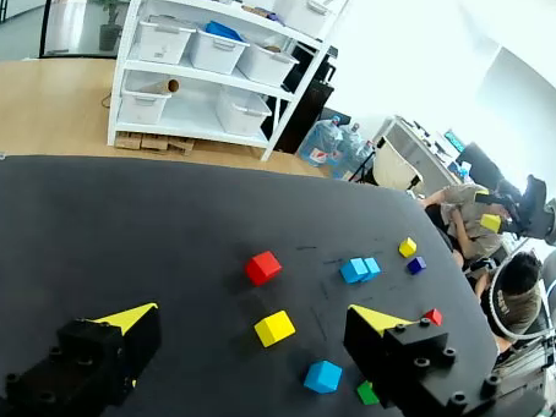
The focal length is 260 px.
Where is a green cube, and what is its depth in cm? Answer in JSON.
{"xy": [366, 395], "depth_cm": 25.4}
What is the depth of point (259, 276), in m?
0.321
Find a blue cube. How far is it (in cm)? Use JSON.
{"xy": [322, 379], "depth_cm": 24.0}
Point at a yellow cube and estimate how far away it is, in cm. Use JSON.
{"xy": [273, 328], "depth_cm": 26.6}
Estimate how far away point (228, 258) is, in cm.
34.3
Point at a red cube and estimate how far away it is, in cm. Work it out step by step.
Position in the image: (262, 267)
Edges: (249, 276), (274, 259)
Apparent size = √((274 - 249)² + (276 - 259)²) = 30 px
Real size ≈ 4.0 cm
Depth = focal length × real size / apparent size = 260 × 4.0 / 30 = 34.7 cm
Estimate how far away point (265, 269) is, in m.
0.317
